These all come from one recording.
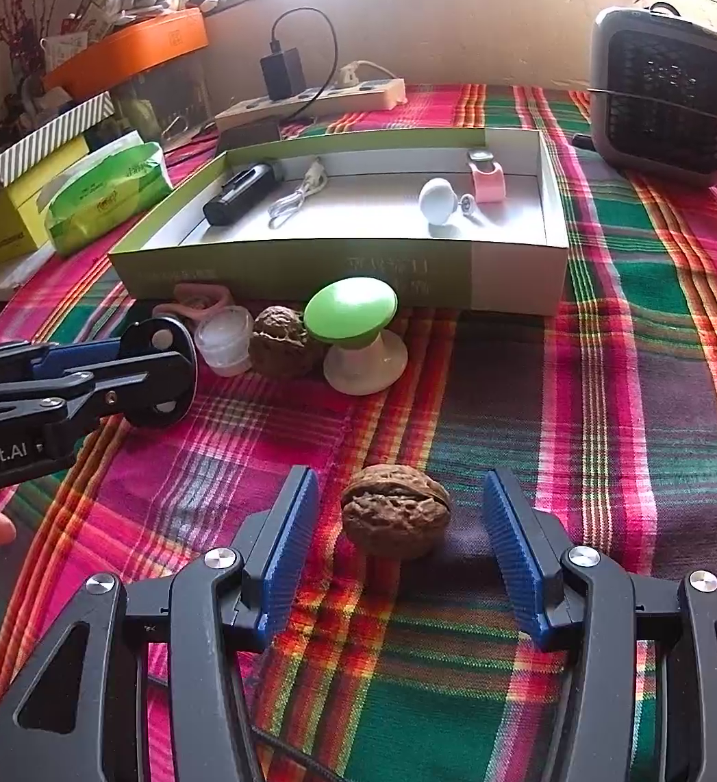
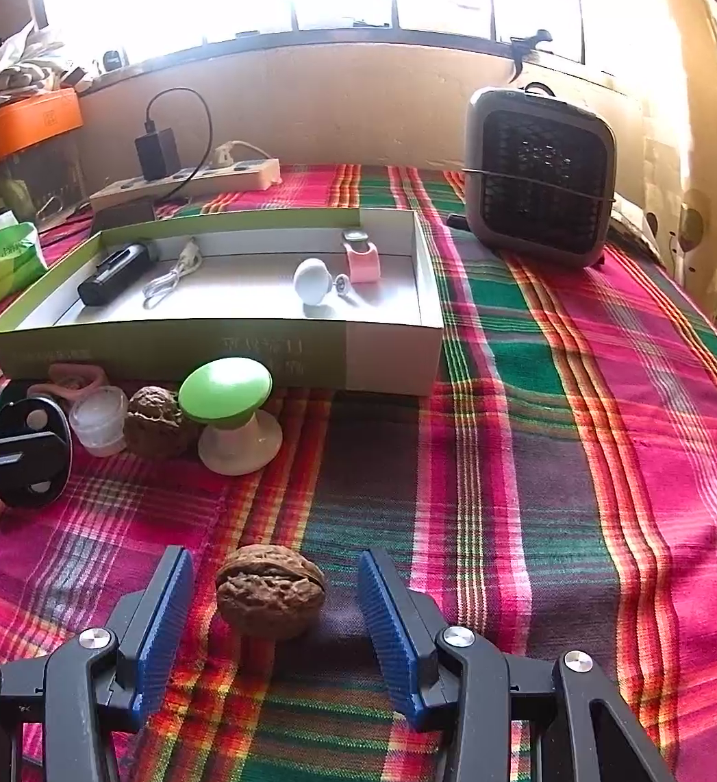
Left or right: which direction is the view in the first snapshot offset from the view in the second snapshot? left
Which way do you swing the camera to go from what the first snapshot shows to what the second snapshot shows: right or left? right
